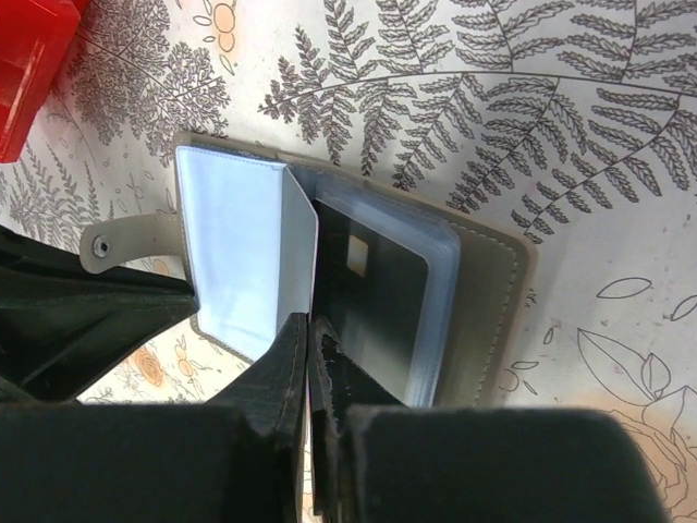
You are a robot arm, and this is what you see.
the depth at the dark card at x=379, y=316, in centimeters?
around 16.0 centimeters
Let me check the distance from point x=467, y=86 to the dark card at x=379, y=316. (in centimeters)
around 7.5 centimeters
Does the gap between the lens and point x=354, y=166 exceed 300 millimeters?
no
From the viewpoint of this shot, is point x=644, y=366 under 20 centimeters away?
yes
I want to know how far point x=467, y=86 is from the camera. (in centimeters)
around 13.1 centimeters
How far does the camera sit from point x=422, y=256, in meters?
around 0.142 meters
